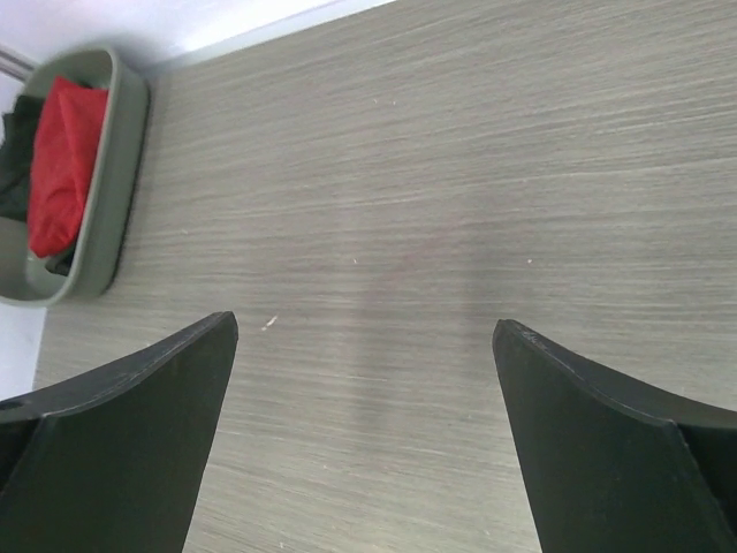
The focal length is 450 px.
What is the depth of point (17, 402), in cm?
7.7
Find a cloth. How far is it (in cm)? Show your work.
Position in the image: (73, 115)
Endpoints: (44, 256), (78, 86)
Size in pixels = √((78 - 44)² + (256 - 86)²) = 173 px
Physical size ≈ 21.5 cm
Distance = focal length × physical size / size in pixels = 450 × 21.5 / 173 = 55.9 cm
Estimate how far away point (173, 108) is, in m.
0.58
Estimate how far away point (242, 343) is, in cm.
46.3
